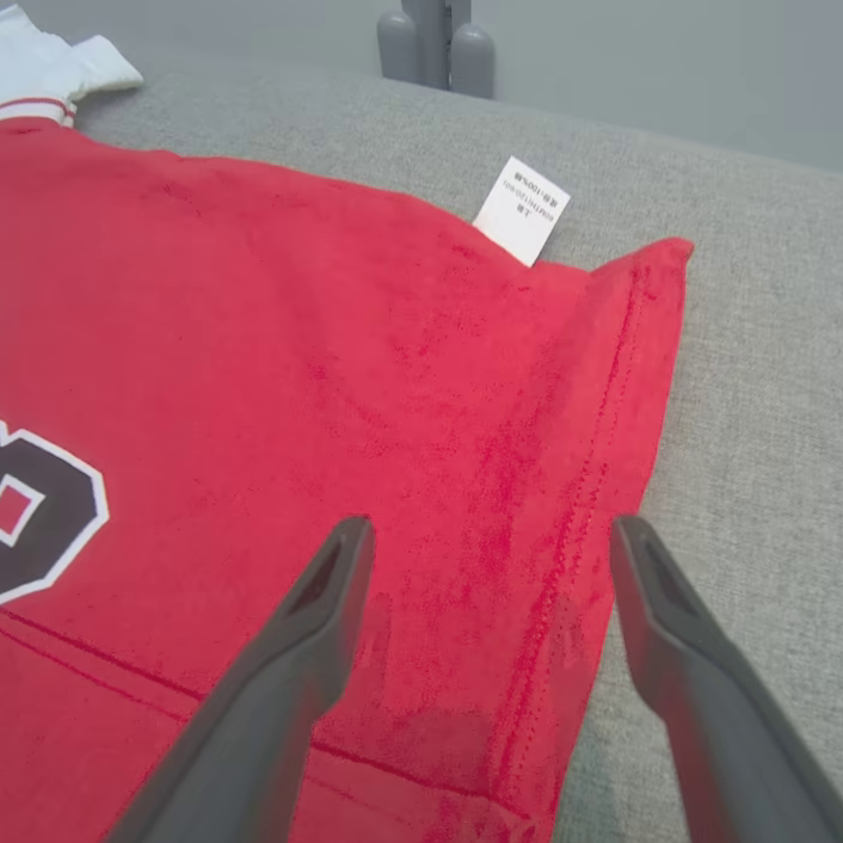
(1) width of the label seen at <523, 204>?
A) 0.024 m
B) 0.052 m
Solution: A
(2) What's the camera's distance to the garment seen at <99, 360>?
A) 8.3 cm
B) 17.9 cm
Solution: B
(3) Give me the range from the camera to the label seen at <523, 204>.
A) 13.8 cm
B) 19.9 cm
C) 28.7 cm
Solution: B
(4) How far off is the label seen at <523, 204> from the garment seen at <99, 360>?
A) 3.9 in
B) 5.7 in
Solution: B
